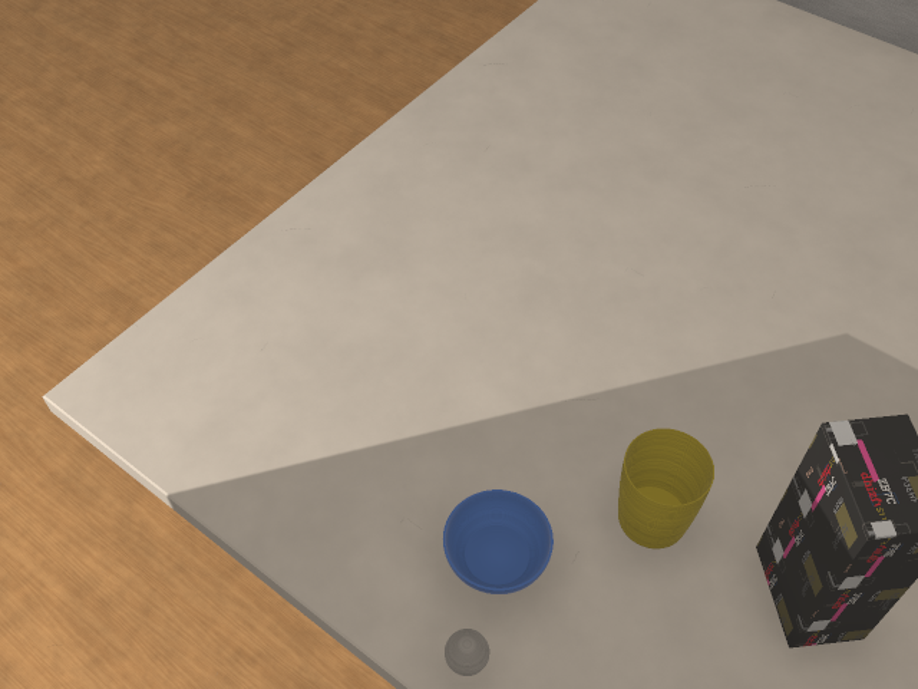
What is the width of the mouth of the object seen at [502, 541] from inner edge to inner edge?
90 mm.

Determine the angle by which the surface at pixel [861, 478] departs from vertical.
90°.

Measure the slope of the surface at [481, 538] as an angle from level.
1°.

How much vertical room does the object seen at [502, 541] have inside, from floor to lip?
31 mm.

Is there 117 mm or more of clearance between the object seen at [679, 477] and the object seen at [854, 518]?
No.

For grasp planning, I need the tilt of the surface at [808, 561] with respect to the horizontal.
90°.

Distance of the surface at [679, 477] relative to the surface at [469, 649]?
246 mm.

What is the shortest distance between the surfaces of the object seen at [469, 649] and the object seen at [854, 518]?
247 mm.

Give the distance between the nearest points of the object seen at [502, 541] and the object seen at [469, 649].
32 mm.

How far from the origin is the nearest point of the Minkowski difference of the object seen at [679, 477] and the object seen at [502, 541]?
65 mm.

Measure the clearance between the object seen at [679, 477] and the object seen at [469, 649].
160 mm.

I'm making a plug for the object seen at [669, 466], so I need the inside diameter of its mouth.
72 mm.

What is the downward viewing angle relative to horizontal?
52°.

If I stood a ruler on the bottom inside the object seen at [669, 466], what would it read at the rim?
88 mm.

